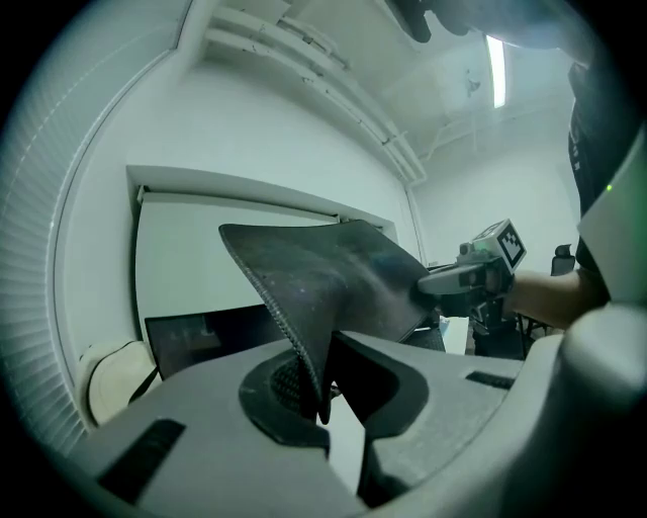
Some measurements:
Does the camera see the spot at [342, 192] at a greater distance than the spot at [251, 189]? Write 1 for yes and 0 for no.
1

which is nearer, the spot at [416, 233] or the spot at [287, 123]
the spot at [287, 123]

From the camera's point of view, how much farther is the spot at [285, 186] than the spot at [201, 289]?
0.224 meters

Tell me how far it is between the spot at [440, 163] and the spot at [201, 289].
3.709 meters

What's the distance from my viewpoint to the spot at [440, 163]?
2.191 meters

